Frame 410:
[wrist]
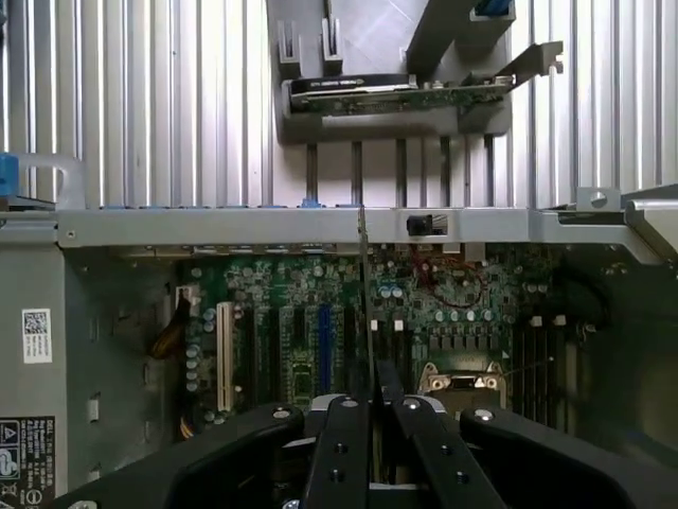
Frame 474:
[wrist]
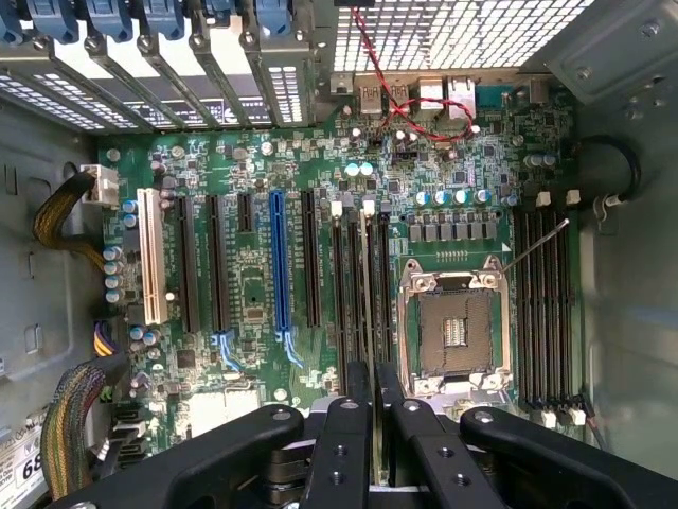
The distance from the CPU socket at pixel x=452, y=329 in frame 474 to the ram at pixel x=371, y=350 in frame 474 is 2.3in.
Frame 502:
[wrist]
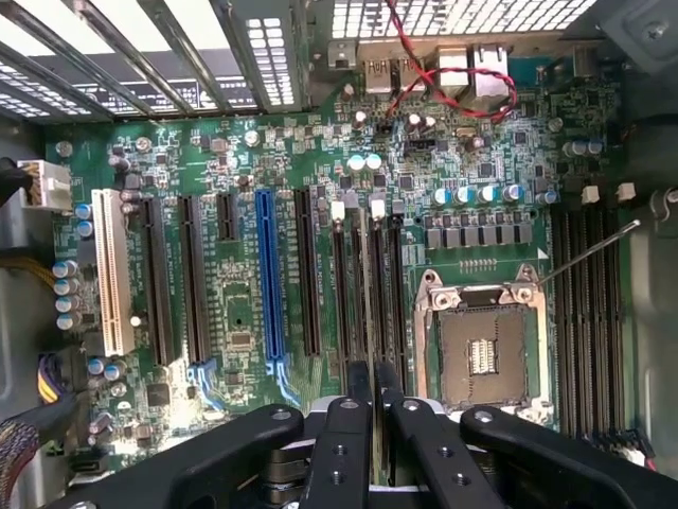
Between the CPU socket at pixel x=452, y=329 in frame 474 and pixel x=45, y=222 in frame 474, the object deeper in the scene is the CPU socket at pixel x=452, y=329 in frame 474.
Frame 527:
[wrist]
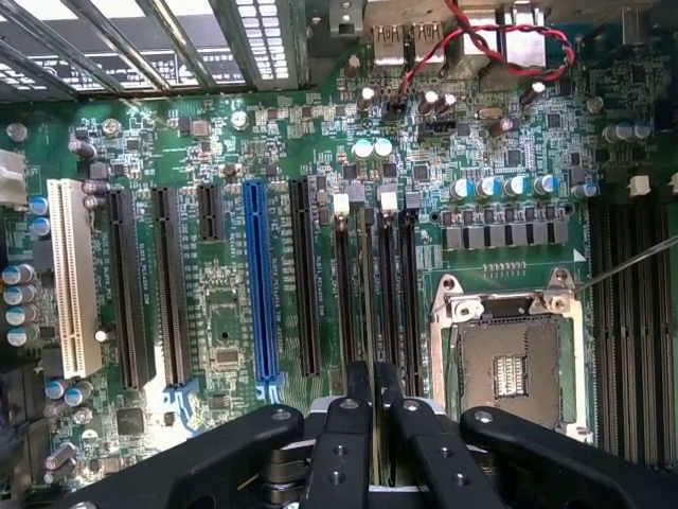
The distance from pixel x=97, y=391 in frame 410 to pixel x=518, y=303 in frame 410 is 12.5in.
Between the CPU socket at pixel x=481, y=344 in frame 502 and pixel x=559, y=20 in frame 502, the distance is 6.5in.
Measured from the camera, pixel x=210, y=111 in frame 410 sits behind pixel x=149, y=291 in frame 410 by 2.6in.
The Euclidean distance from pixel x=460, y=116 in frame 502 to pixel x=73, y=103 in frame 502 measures 7.8in.
